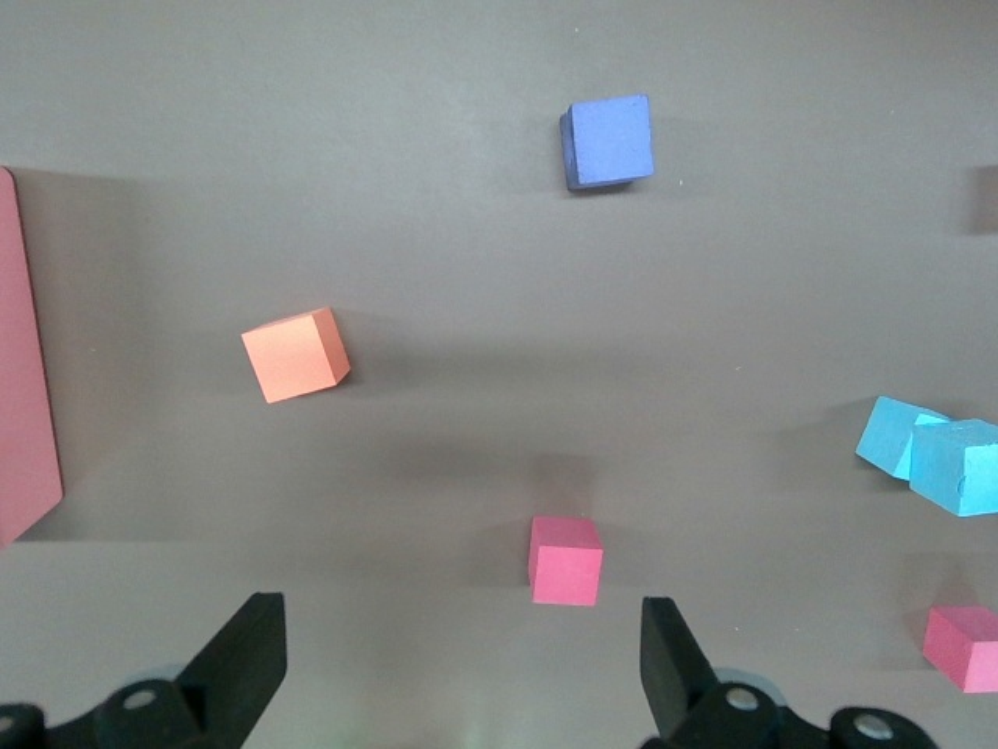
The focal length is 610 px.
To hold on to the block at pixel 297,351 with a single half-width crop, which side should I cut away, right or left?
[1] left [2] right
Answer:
2
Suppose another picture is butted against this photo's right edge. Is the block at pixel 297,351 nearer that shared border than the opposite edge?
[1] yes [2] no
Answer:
2
